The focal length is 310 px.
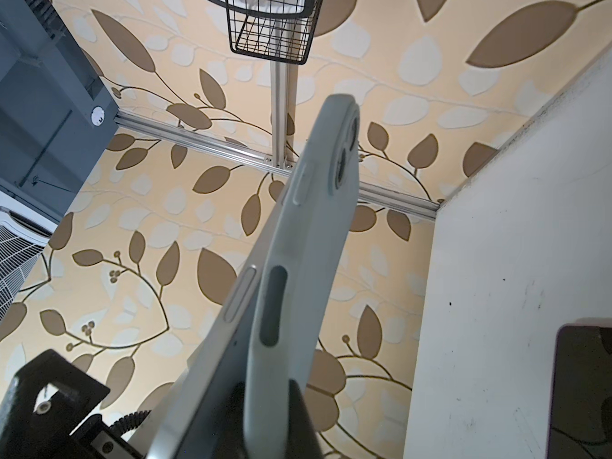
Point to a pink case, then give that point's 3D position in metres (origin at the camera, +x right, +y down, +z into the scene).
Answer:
[595,412], at (0.232, 0.140, 0.285)

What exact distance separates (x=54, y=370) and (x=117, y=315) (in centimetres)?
68.7

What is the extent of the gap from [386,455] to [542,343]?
0.442m

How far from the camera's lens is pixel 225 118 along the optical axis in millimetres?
763

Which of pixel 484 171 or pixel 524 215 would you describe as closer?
pixel 524 215

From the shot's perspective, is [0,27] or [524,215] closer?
[524,215]

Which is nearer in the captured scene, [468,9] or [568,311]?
[568,311]

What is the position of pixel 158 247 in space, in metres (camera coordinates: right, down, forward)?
(-0.392, 0.044, 0.763)

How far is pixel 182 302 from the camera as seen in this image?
2.366 ft

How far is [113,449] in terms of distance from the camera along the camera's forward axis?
0.167 metres

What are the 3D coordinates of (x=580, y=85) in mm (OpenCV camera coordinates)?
(339, -170, 432)

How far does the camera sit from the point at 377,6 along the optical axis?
0.449 m

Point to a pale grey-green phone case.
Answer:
(309, 251)

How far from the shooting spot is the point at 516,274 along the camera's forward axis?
0.445m

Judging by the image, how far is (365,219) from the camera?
33.36 inches

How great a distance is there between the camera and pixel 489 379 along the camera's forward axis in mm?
435

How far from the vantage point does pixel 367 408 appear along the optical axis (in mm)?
689

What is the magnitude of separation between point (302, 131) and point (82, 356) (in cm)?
71.9

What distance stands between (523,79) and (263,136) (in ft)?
1.718
